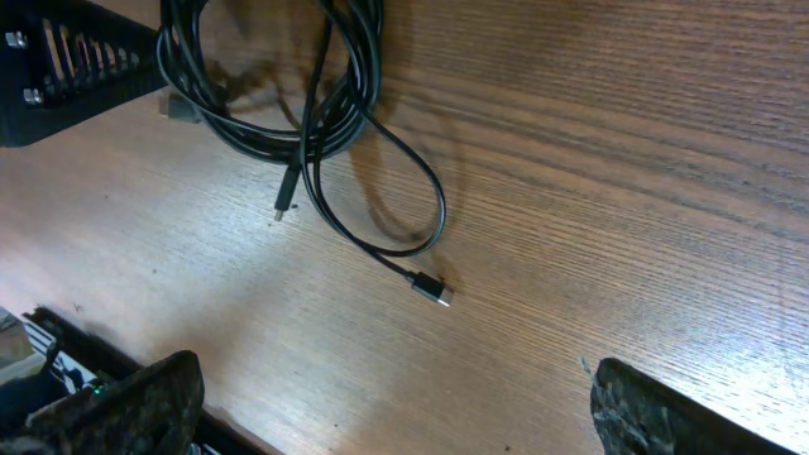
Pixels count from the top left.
Q: How far should I advance the hand so its fingertips are level with the small plug at x=431, y=288? Answer in a sentence.
A: That'd be 116 millimeters.
Q: Tell me if the tool tip is pointed at the small plug at x=431, y=288 with no more than 40 millimeters of miss. Write 1 for yes and 0 for no.
A: 0
